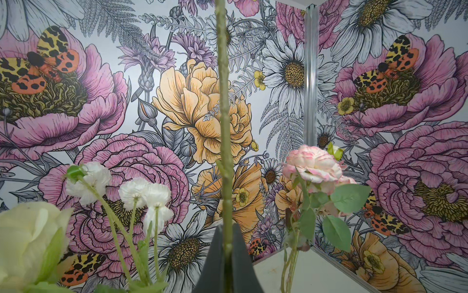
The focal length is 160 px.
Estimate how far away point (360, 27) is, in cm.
55.3
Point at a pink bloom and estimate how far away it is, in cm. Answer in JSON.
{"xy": [385, 118], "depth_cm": 51.3}
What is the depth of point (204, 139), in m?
0.54
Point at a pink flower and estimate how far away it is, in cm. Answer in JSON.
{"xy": [418, 177], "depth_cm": 46.2}
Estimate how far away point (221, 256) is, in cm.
6.9
